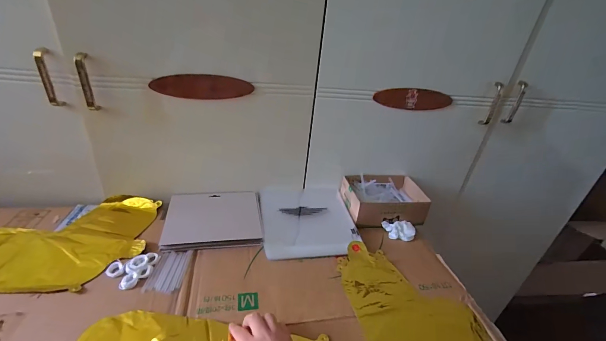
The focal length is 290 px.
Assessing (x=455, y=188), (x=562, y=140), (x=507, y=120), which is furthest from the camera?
(x=562, y=140)

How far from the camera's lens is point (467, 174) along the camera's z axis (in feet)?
2.743

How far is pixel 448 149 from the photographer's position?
789 millimetres

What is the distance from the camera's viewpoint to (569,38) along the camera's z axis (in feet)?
3.679

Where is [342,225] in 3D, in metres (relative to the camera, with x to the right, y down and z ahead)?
(0.090, 0.126, 0.666)

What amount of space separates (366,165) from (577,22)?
3.441ft

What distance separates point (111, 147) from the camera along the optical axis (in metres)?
0.617

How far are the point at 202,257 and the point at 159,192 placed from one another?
0.712 feet

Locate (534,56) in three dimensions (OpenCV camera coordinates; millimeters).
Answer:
(995, -492, 1261)

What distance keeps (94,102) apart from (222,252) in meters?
0.373

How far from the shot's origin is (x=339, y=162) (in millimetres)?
766

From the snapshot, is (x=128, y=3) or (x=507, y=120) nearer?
(x=128, y=3)

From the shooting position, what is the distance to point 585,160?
1001mm

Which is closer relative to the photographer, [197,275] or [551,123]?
[197,275]

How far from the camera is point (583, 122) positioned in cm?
100.9

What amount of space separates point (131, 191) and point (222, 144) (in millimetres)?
227

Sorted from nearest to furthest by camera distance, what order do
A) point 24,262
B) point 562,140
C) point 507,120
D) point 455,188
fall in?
point 24,262
point 507,120
point 455,188
point 562,140

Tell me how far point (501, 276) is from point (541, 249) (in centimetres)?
20.8

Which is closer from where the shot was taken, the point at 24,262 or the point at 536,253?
the point at 24,262

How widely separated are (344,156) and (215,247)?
386mm

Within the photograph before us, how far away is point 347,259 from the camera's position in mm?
590

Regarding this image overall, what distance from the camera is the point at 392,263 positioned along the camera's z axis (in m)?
0.594

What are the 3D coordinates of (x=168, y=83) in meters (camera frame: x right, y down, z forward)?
(-0.262, -0.169, 0.570)
